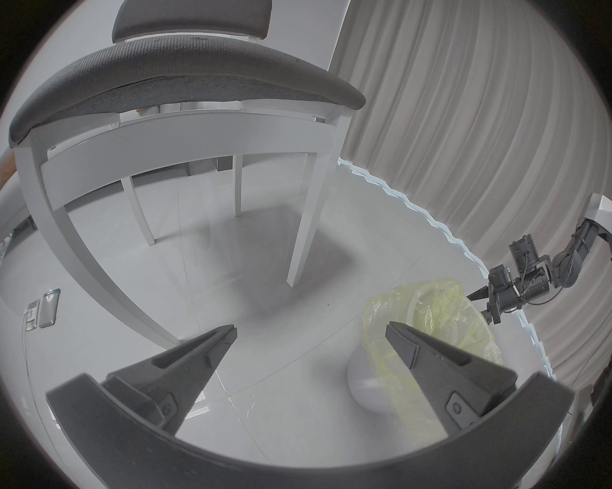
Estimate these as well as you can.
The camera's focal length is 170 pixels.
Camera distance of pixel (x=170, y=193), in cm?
~63.5 cm.
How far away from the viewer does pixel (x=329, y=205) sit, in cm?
~84.2 cm.
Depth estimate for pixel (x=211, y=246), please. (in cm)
~48.8 cm.
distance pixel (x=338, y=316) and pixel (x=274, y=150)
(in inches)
~16.1 in.
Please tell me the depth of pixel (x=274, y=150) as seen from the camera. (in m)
~0.161 m.
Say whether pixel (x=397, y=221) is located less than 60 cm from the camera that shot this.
No.
